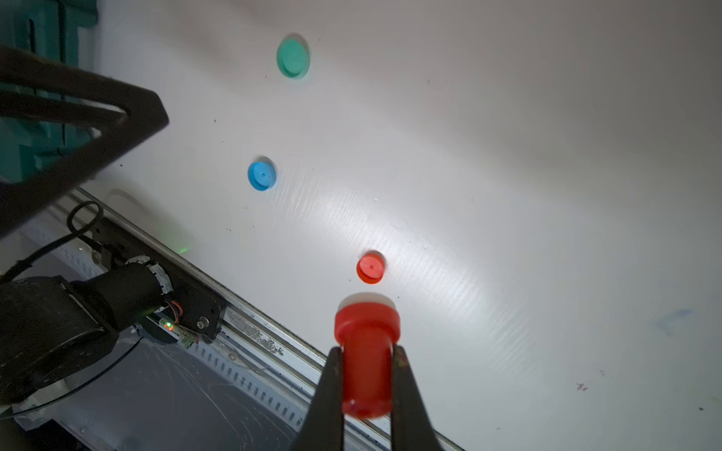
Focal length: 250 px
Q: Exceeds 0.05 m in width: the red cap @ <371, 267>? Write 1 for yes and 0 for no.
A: 0
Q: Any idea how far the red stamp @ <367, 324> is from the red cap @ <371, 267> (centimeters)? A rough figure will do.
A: 14
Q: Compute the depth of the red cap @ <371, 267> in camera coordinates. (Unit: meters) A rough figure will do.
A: 0.24
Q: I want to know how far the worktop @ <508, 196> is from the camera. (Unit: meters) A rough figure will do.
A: 0.19
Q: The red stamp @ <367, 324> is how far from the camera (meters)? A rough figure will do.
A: 0.09
